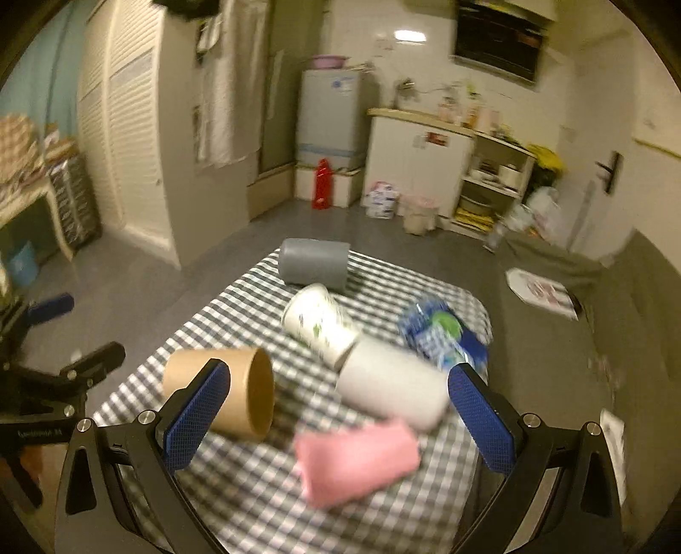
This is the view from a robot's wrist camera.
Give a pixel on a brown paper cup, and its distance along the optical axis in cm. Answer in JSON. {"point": [238, 396], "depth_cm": 17}
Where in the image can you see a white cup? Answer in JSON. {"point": [392, 393]}
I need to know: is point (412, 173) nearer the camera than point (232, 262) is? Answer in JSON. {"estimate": false}
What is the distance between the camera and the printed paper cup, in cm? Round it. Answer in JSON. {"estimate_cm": 27}
